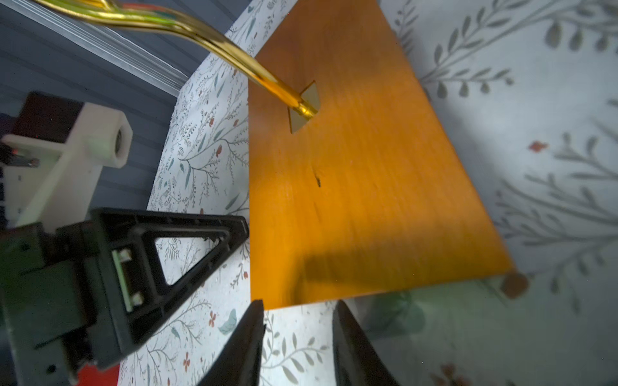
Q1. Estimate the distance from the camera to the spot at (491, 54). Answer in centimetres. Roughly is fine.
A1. 9 centimetres.

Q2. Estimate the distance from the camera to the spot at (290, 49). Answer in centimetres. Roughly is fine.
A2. 16 centimetres.

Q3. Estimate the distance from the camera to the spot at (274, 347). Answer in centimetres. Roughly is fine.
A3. 14 centimetres.

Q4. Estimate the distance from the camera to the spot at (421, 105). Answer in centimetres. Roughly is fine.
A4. 8 centimetres.

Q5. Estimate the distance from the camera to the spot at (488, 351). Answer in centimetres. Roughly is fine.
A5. 7 centimetres.

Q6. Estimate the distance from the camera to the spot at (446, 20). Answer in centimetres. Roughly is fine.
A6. 11 centimetres.

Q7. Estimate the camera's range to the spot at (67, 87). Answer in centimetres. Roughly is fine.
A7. 45 centimetres.

